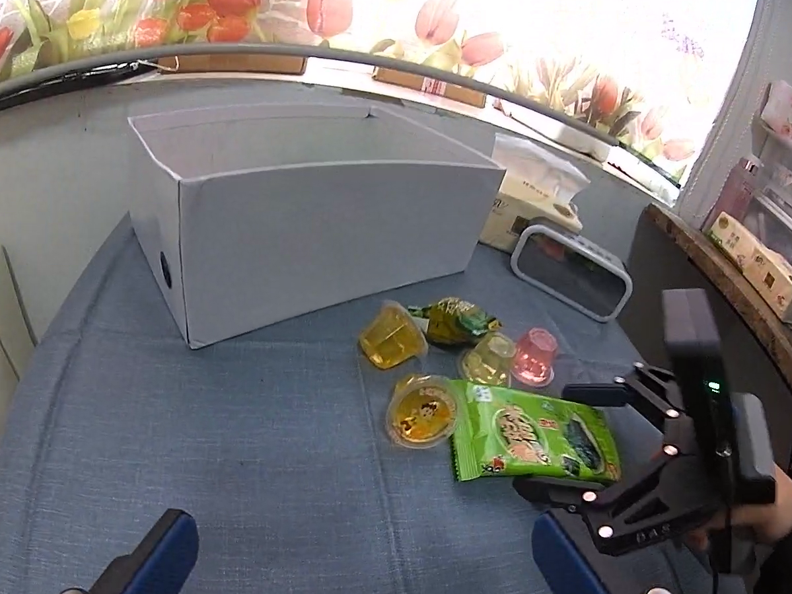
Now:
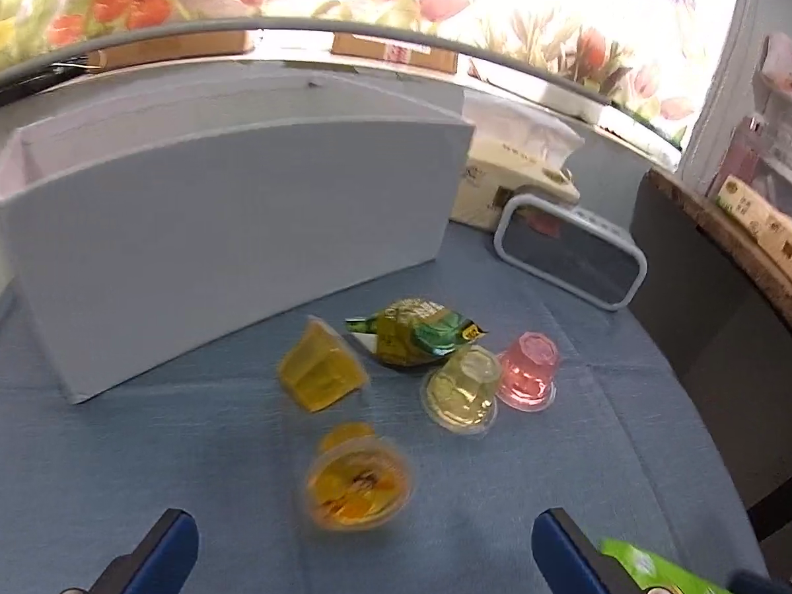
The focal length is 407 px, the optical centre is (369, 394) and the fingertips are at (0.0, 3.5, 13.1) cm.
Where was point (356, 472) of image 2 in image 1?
[424, 401]
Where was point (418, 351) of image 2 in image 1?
[460, 332]
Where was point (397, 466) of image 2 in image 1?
[451, 400]
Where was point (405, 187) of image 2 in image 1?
[451, 215]
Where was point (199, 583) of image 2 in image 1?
[302, 480]
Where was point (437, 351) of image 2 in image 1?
[474, 332]
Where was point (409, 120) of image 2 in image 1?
[455, 165]
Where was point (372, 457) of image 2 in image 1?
[436, 391]
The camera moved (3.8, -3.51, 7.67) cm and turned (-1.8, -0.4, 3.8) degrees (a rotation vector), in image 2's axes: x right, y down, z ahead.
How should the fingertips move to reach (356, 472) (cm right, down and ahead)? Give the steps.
In image 1: (424, 401)
Lens distortion: small
Without the rotation = (424, 401) rotated by (1.8, 0.4, -3.8) degrees = (427, 384)
Disparity in y = 384 - 472 = -88 px
Pixels from centre = 384 - 394 = -10 px
Depth = (focal length * move down - pixels from centre * move ahead) / disparity = (407 * (-3.51) - (-10) * 7.67) / (-88) = (-1428.57 - (-76.7)) / (-88) = -1351.87 / (-88) = 15.4 cm
Right of the camera = (x - centre x) * depth / focal length = (356 - 369) * 15.4 / 407 = -0.5 cm
Down from the camera = (y - centre y) * depth / focal length = (472 - 394) * 15.4 / 407 = 3.0 cm
Offset = (right, down, depth) - fingertips = (-0.5, 3.0, 15.4) - (0.0, 3.5, 13.1) = (-0.5, -0.5, 2.3) cm
Between the fingers? no
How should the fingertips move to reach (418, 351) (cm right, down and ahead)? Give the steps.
In image 1: (460, 332)
Lens distortion: small
Without the rotation = (460, 332) rotated by (1.8, 0.4, -3.8) degrees = (459, 313)
Disparity in x = 459 - 418 = 41 px
Pixels from centre = 459 - 369 = 90 px
Depth = (focal length * move right - pixels from centre * move ahead) / disparity = (407 * 3.8 - 90 * 7.67) / 41 = (1546.6 - 690.3) / 41 = 856.3 / 41 = 20.9 cm
Right of the camera = (x - centre x) * depth / focal length = (418 - 369) * 20.9 / 407 = 2.5 cm
Down from the camera = (y - centre y) * depth / focal length = (351 - 394) * 20.9 / 407 = -2.2 cm
Offset = (right, down, depth) - fingertips = (2.5, -2.2, 20.9) - (0.0, 3.5, 13.1) = (2.5, -5.7, 7.8) cm
Between the fingers? no
